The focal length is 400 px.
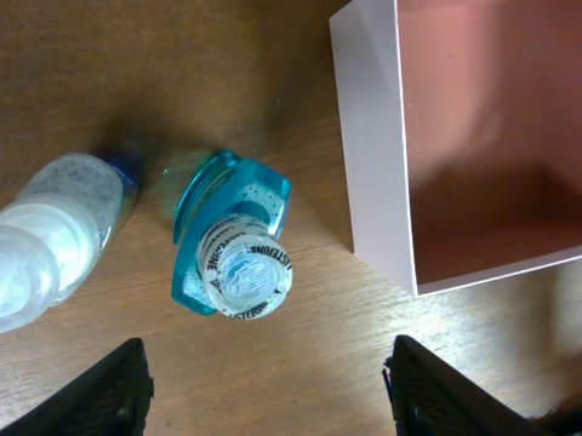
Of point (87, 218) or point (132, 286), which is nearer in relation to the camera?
point (87, 218)

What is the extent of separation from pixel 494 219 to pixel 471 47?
0.493 feet

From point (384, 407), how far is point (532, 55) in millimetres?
345

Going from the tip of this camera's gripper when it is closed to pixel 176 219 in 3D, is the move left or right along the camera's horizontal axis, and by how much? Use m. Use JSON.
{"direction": "left", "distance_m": 0.076}

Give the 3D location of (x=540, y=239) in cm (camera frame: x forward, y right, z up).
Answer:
(31.7, 19.6, -1.7)

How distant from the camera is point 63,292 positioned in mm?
169

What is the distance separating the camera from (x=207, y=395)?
0.331 meters

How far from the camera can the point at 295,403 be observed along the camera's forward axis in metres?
0.356

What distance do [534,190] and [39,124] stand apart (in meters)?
0.411

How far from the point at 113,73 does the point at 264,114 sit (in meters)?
0.109

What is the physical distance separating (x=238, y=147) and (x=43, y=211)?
160mm

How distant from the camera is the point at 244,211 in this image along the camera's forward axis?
0.170m

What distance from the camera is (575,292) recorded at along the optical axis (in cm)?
41.4

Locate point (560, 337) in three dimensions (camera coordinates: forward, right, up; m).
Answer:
(0.422, 0.283, -0.125)

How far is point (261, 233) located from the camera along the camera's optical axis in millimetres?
136

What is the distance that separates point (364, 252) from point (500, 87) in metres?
0.185

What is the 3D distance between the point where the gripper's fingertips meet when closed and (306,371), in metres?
0.276

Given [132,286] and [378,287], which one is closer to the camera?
[132,286]

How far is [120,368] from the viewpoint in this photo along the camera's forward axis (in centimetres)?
7.7

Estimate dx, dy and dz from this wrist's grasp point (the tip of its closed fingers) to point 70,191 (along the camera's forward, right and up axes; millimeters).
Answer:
(80, -95, 46)

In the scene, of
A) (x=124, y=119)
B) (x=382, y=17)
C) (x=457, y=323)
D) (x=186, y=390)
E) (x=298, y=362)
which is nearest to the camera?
(x=382, y=17)

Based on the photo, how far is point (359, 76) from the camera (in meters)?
0.264

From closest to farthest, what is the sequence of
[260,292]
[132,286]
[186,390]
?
1. [260,292]
2. [132,286]
3. [186,390]

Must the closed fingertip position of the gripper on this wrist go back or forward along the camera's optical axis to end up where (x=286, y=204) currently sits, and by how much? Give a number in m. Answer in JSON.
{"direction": "forward", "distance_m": 0.082}

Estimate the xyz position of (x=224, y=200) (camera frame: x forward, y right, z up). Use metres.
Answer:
(0.171, -0.029, 0.008)

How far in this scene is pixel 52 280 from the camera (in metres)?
0.132

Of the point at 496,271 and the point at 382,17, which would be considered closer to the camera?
the point at 382,17
